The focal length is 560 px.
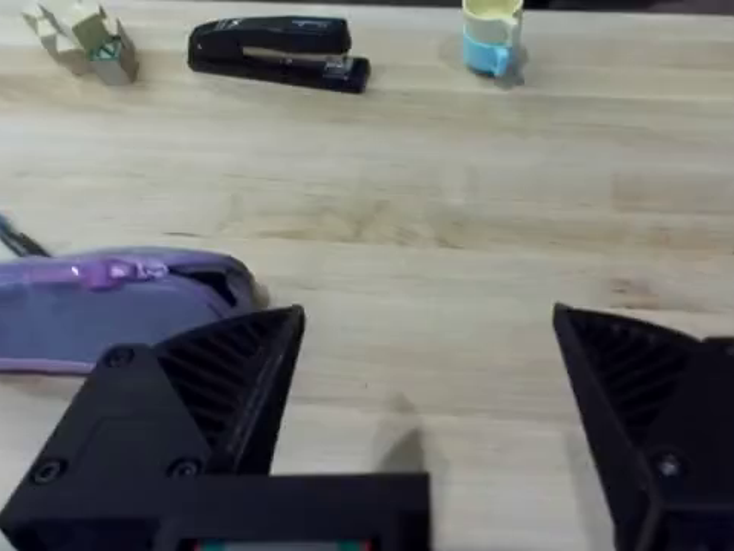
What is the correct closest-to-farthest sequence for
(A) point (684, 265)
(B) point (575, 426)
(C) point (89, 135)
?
(B) point (575, 426) < (A) point (684, 265) < (C) point (89, 135)

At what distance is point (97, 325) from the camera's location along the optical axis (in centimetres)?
38.4

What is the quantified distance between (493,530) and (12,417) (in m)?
0.346

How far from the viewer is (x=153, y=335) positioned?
0.391 meters

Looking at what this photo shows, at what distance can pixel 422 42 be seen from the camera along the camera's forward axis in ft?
1.915

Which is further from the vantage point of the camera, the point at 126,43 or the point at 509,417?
the point at 126,43

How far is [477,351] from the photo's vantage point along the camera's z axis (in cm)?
41.0

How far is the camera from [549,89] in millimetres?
533

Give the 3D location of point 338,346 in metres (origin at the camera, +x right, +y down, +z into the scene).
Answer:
(-0.020, 0.053, 0.425)

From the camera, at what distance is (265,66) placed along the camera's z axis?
56.8 cm

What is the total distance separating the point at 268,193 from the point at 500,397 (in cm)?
26.5

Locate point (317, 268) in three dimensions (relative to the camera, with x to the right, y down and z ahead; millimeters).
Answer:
(-39, -6, 460)

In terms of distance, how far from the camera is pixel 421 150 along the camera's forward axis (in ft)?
1.671

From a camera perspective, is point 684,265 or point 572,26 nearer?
point 684,265

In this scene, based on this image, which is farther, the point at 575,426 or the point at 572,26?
the point at 572,26

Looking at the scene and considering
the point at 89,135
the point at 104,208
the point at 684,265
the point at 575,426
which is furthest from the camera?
the point at 89,135

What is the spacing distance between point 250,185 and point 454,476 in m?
0.302

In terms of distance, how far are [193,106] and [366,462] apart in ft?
1.263

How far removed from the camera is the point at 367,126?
1.740 feet

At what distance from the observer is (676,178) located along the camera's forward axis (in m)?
0.467

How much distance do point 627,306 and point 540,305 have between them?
0.066 m

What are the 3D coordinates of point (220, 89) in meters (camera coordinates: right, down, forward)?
(-0.145, -0.186, 0.574)

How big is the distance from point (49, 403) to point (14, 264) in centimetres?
11.7
